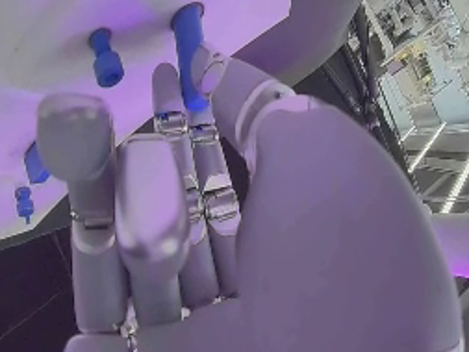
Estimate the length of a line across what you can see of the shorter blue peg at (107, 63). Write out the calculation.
Physical span ≈ 2.3 cm
Opposite edges: (100, 28), (112, 86)
Span in the image = sqrt((112 - 100)^2 + (86 - 28)^2) = 59 px
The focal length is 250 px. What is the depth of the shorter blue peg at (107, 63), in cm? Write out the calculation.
Distance = focal length * physical span / span in the image = 250 * 2.3 / 59 = 9.7 cm
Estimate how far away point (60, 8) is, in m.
0.07
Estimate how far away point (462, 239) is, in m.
0.33
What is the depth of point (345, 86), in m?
0.69
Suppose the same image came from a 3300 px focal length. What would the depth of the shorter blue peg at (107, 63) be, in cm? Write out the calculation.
Distance = focal length * physical span / span in the image = 3300 * 2.3 / 59 = 128.6 cm
